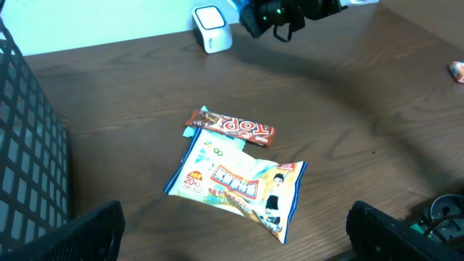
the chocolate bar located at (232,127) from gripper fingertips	388 millimeters
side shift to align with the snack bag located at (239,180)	Right by 10 millimeters
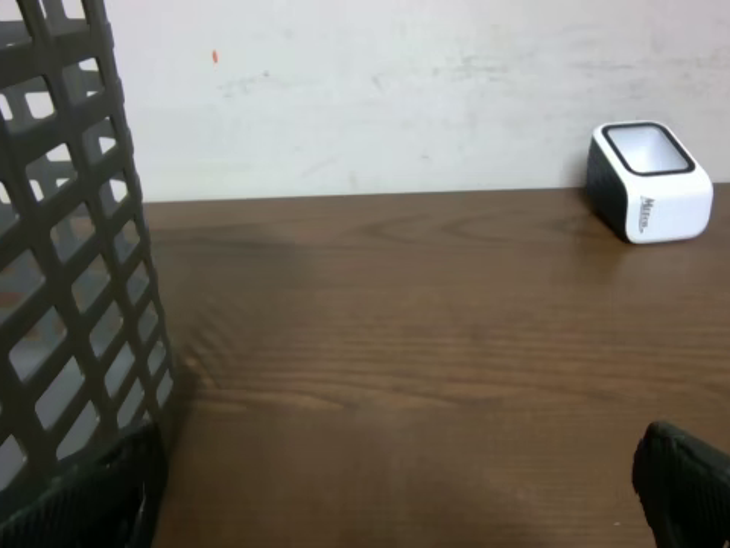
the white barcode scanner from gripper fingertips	443 millimeters
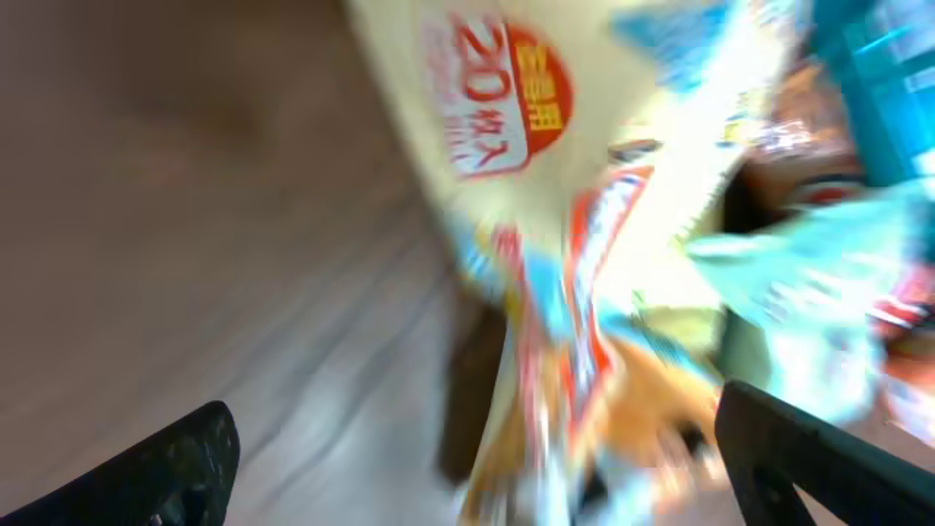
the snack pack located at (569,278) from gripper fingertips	73 millimeters
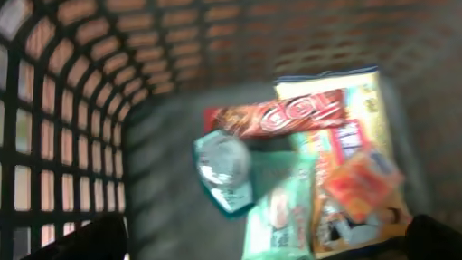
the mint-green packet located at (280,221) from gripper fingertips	226 millimeters
